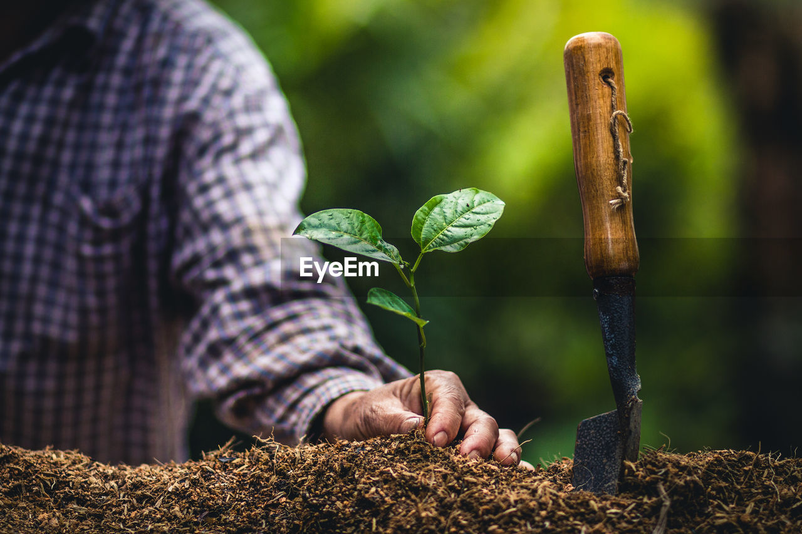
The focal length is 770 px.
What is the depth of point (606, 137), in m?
0.424
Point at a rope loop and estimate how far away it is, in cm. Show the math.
Pixel: (618, 145)
Opposite edges: (611, 76), (622, 205)
Size in the image = sqrt((622 - 611)^2 + (205 - 76)^2) = 129 px
Physical size: about 7.1 cm
Distance = focal length * physical size / size in the image = 770 * 7.1 / 129 = 42.4 cm
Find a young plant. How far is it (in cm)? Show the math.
Pixel: (426, 231)
Opposite edges: (296, 234), (500, 216)
Size in the image = sqrt((500 - 296)^2 + (234 - 216)^2) = 205 px
Physical size: about 11.6 cm
Distance = focal length * physical size / size in the image = 770 * 11.6 / 205 = 43.6 cm
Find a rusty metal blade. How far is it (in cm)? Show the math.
Pixel: (624, 382)
Opposite edges: (602, 491), (623, 277)
Size in the image = sqrt((623 - 602)^2 + (491 - 277)^2) = 215 px
Physical size: about 11.9 cm
Distance = focal length * physical size / size in the image = 770 * 11.9 / 215 = 42.6 cm
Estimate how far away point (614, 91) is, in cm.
42.5
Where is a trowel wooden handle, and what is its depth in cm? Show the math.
Pixel: (601, 152)
Opposite edges: (589, 34), (611, 275)
Size in the image = sqrt((611 - 589)^2 + (275 - 34)^2) = 242 px
Physical size: about 13.4 cm
Distance = focal length * physical size / size in the image = 770 * 13.4 / 242 = 42.6 cm
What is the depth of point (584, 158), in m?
0.428
